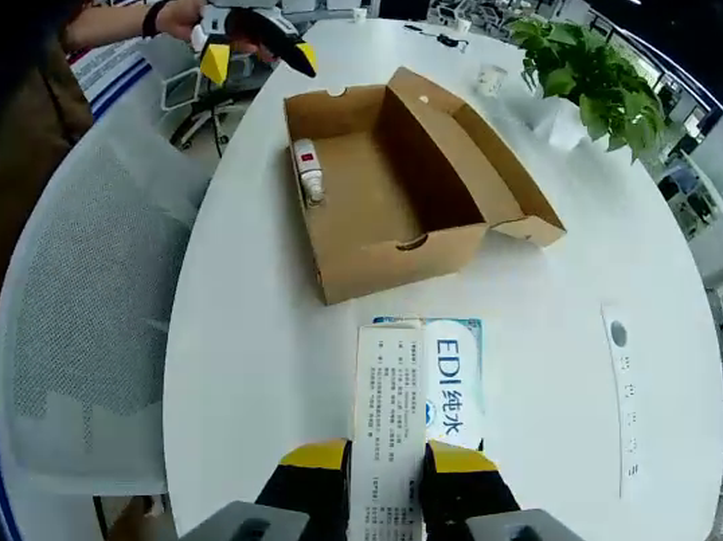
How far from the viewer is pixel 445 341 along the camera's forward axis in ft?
0.684

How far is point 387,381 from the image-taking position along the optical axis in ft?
0.321

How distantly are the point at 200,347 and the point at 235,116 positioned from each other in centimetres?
219.0

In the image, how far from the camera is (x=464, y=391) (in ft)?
0.614

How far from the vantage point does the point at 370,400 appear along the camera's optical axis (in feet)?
0.310

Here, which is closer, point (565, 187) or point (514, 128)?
point (565, 187)

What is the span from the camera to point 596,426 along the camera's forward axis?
0.717 feet

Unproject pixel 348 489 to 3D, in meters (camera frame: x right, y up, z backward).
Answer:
(-0.006, -0.074, -0.075)

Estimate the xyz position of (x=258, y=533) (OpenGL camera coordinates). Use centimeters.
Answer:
(-2.7, -6.1, -4.2)

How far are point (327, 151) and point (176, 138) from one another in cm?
214.8

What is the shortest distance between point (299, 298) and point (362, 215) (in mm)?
126

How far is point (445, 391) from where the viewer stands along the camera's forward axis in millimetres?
187

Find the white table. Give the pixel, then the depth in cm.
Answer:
[265,369], 25.4 cm

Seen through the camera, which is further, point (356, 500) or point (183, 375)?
point (183, 375)

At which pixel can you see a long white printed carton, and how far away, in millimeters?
[389, 455], 82 millimeters

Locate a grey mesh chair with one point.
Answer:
(83, 313)

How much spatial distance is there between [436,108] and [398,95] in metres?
0.113

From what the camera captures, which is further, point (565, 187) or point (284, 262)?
point (565, 187)

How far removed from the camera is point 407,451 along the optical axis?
0.269 ft

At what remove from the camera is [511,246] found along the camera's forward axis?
335 millimetres

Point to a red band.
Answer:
(307,157)

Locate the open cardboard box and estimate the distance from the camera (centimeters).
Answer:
[393,180], 37.4 centimeters
